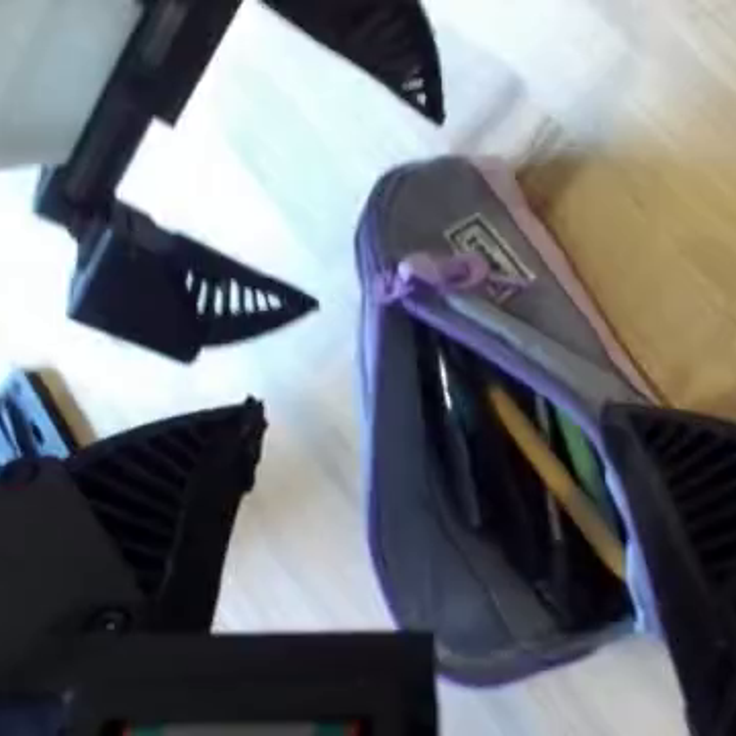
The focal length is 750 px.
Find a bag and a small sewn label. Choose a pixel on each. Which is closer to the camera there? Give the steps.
Bag: at (491, 350), depth ≈ 27.1 cm
Small sewn label: at (473, 236), depth ≈ 30.7 cm
Compare the depths: 27.1 < 30.7
Answer: bag
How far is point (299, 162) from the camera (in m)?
0.41
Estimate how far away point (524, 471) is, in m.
0.32
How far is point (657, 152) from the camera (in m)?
0.34
